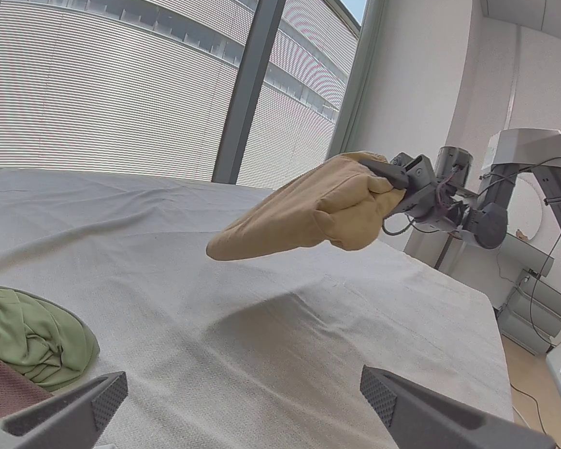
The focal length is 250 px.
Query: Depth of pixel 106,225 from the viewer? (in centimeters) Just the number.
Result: 44.1
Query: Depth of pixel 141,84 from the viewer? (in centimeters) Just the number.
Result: 100.5
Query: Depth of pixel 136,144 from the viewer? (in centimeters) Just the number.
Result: 109.3
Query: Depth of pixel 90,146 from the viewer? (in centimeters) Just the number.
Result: 91.3
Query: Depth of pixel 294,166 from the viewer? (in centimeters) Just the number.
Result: 195.0
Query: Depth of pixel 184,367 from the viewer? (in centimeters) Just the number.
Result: 22.6
